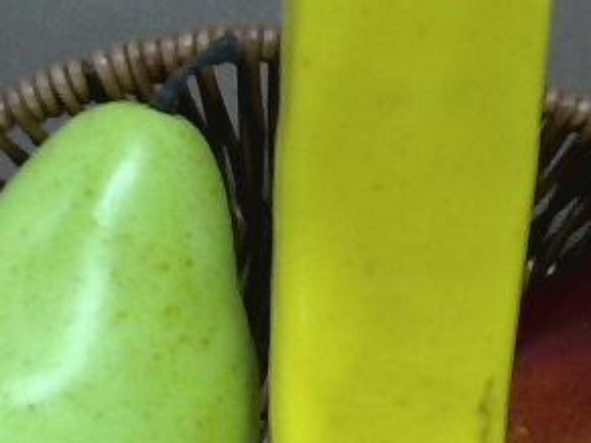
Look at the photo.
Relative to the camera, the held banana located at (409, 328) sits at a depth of 0.143 metres.
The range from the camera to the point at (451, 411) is 0.143 metres.
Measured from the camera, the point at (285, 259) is 0.147 metres away.
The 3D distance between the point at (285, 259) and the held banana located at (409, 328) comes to 0.022 metres.
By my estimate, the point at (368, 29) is 0.140 metres from the camera.
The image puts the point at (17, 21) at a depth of 0.223 metres.
